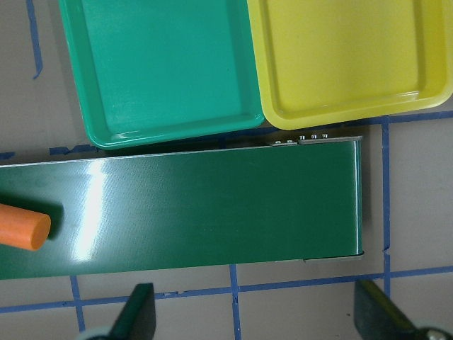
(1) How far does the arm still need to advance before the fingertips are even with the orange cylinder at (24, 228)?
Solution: Approximately 23.2 cm.
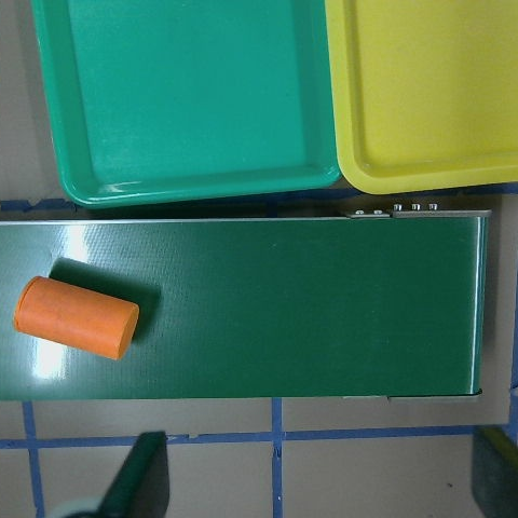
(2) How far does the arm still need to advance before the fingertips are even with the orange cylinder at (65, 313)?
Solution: Approximately 22.7 cm.
